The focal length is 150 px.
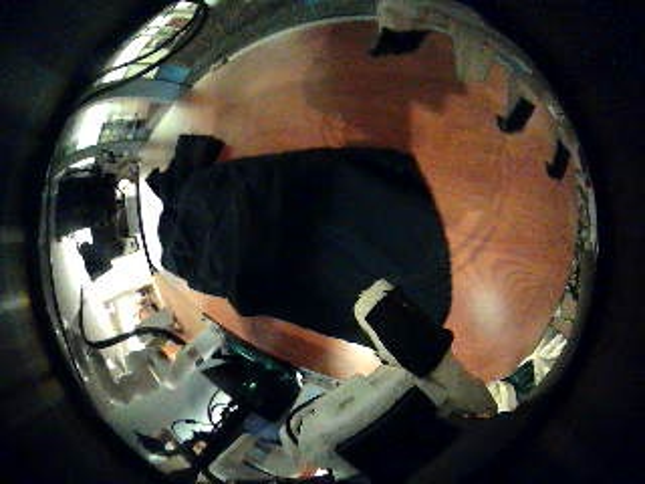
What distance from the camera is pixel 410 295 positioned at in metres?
0.144

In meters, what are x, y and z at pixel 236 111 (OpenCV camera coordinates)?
(-0.119, -0.187, 0.166)

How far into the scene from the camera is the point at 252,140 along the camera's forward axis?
0.168 m

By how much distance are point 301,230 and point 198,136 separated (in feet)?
0.900

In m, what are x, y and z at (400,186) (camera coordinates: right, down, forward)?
(0.075, -0.047, 0.124)

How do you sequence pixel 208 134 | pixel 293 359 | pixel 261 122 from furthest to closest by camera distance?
pixel 293 359 > pixel 208 134 > pixel 261 122

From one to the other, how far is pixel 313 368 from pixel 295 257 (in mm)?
249

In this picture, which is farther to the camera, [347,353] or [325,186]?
[347,353]

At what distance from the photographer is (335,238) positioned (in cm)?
16.0

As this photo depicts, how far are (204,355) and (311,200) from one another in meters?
0.679

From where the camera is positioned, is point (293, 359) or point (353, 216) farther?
point (293, 359)

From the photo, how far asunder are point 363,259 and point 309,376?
425 millimetres

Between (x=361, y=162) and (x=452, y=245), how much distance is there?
4.78 inches

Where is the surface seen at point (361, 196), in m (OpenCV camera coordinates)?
(0.042, -0.039, 0.139)

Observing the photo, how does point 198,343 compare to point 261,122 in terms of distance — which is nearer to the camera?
point 261,122

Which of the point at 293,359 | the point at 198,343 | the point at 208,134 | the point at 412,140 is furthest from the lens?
the point at 198,343

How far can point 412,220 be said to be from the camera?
0.128 meters

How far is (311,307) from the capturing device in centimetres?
19.6

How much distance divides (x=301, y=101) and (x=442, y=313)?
0.964ft

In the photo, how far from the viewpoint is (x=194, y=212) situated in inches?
8.27

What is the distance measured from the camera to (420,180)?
11.8cm

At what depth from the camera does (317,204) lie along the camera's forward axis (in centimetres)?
15.7

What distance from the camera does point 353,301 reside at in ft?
0.562
